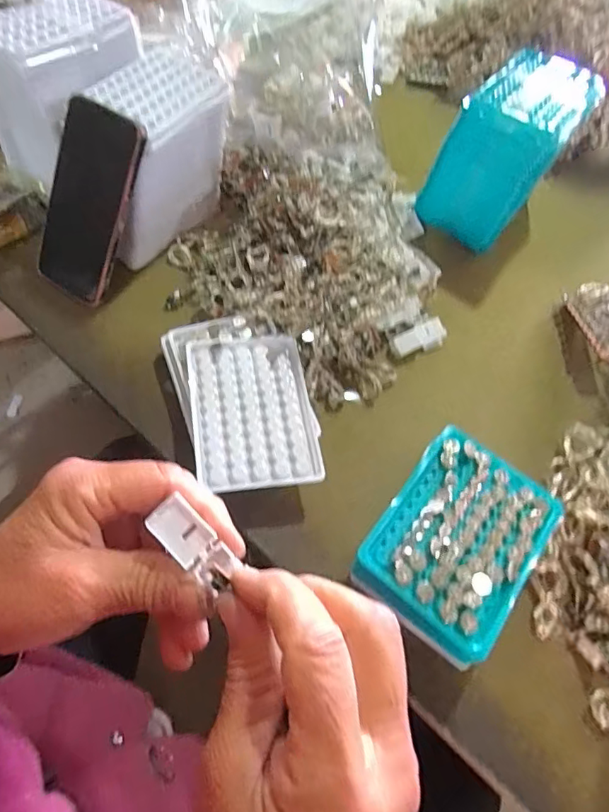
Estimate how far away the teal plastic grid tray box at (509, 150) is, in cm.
55.0
